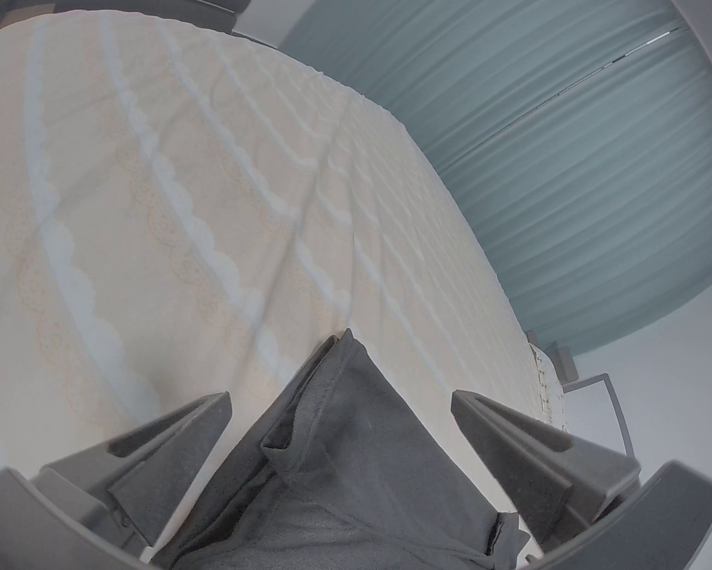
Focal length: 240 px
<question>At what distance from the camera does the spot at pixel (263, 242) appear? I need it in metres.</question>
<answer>Depth: 0.160 meters.</answer>
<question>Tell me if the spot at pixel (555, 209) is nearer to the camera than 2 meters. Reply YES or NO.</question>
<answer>YES.</answer>
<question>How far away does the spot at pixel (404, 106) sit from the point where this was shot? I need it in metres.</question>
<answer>Around 1.307 meters.</answer>
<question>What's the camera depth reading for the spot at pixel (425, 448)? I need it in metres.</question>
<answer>Somewhere near 0.179 meters.</answer>
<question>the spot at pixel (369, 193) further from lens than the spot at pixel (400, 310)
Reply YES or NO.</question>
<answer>YES.</answer>
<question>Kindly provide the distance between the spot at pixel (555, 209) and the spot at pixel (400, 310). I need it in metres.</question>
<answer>Looks like 1.578 meters.</answer>
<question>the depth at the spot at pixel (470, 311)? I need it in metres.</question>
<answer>0.499 meters or so.</answer>
